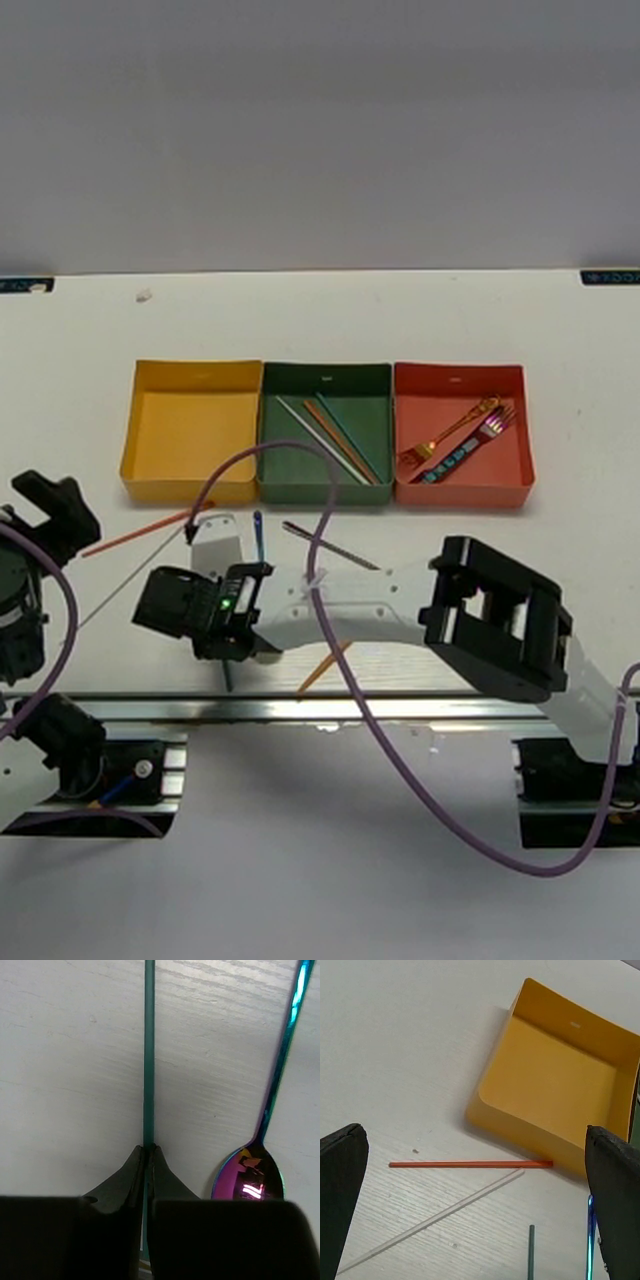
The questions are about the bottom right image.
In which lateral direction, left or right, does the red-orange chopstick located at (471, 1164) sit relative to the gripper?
Left.
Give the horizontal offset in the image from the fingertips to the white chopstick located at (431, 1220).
5.3 cm to the left.
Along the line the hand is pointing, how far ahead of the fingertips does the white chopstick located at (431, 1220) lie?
6.6 cm.
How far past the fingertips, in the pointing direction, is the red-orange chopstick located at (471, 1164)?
12.9 cm.
